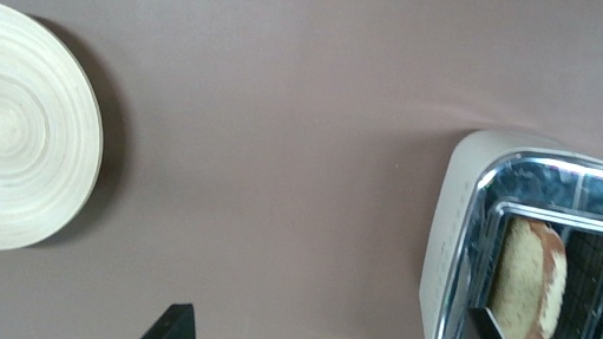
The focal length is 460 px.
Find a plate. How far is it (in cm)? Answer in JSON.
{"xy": [43, 118], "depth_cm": 55.1}
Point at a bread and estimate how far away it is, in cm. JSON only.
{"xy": [524, 302], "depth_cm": 35.7}
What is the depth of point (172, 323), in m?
0.13
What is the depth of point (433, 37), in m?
0.53
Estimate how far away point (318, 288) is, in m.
0.58
